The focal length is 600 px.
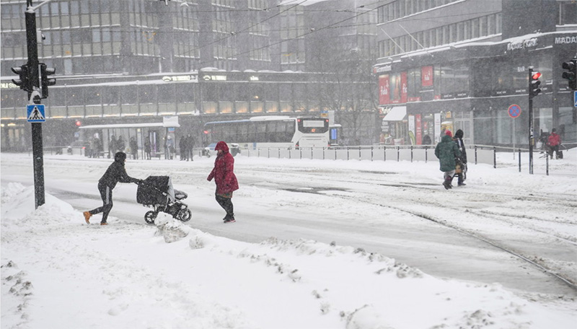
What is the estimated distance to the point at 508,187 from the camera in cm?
1803

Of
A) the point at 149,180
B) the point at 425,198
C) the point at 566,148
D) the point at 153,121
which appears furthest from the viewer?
the point at 153,121

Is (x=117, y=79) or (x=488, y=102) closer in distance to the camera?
(x=488, y=102)

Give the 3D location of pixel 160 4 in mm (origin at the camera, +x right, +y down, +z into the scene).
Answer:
(-13677, -17067, 64250)

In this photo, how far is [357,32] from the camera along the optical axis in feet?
253

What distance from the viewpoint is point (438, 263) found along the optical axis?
7.79 m

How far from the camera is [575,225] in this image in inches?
417

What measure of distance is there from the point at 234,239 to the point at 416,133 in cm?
4355

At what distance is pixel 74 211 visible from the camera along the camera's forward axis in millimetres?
14266

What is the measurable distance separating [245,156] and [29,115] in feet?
101

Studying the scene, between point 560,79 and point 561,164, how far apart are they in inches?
581

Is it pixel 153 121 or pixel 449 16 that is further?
pixel 153 121

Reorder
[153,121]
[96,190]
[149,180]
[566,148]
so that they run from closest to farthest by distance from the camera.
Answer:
[149,180] → [96,190] → [566,148] → [153,121]

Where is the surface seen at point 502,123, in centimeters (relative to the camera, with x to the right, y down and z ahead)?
(1539, -298, 4328)

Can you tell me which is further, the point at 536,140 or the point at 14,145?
the point at 14,145

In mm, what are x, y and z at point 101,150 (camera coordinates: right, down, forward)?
(-15959, -1199, 51281)

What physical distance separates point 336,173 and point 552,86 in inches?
836

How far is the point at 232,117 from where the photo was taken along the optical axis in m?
63.5

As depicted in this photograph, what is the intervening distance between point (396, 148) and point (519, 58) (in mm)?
15138

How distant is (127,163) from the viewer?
125 ft

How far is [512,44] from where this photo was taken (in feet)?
137

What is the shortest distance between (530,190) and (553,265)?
998 centimetres

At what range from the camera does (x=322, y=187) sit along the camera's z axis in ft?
63.7
